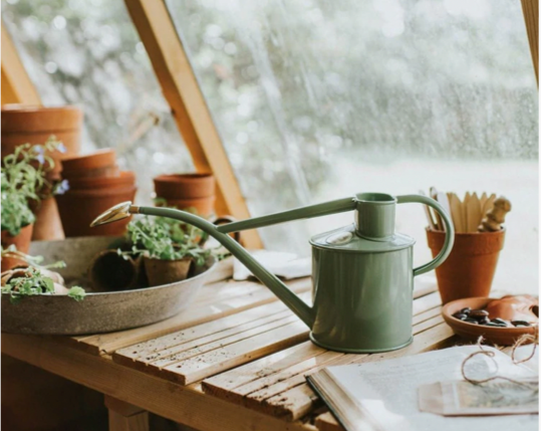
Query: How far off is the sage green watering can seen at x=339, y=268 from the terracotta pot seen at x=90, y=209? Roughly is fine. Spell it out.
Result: two feet
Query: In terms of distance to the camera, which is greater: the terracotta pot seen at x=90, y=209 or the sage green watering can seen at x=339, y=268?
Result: the terracotta pot
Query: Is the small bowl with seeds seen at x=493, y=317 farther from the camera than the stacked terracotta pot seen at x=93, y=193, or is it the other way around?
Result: the stacked terracotta pot
